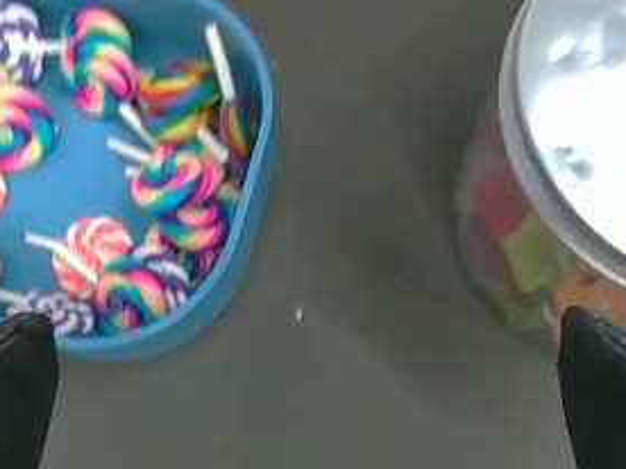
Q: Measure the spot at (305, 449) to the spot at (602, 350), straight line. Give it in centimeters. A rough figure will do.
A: 14 cm.
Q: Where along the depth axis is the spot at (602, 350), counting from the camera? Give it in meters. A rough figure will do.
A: 0.13 m.
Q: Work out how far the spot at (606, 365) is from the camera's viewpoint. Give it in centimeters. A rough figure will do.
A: 12 cm.
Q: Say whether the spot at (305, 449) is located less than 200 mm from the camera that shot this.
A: Nope.
